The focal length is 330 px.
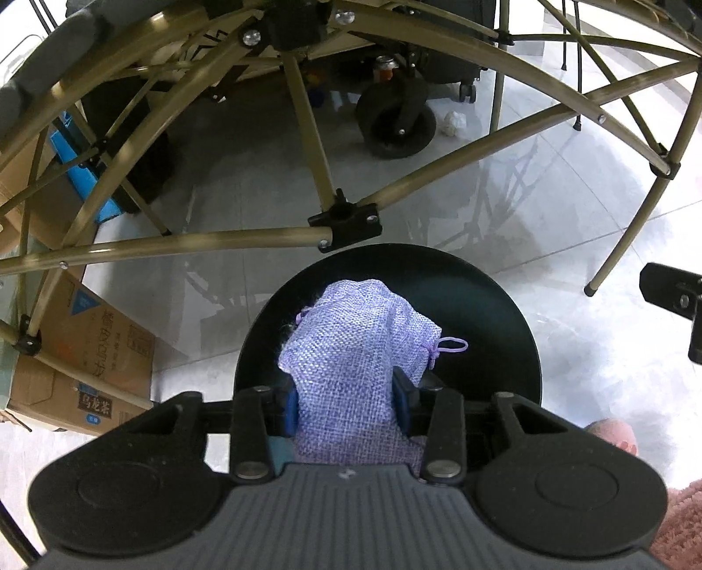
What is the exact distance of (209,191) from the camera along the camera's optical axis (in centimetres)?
77.2

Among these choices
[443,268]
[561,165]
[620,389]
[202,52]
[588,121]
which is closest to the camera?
[443,268]

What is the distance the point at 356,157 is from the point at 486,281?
606mm

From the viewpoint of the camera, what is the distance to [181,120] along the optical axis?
1040mm

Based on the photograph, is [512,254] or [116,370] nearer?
[116,370]

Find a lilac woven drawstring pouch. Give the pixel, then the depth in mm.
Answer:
[351, 350], 135 mm

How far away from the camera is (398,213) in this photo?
0.636 metres

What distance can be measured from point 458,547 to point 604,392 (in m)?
0.561

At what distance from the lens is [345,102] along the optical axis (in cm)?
88.5

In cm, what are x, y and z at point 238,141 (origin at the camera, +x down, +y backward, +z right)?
(-45.7, -86.5, -33.0)

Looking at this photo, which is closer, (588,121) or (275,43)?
(275,43)

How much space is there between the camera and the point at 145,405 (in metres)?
0.471

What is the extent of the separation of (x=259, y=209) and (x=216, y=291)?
8.49 inches

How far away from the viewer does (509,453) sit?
0.060 meters

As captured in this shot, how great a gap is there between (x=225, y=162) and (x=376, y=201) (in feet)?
2.511

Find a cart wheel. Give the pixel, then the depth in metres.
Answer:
[390, 120], 0.640 metres

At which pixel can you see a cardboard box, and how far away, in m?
(88,350), 0.385 m

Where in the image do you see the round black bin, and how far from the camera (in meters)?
[482, 307], 0.248 meters

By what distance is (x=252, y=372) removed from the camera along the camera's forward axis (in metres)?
0.238

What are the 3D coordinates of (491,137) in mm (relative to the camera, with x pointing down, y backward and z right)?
(-110, -195, 100)

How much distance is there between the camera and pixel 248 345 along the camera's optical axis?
0.239 meters
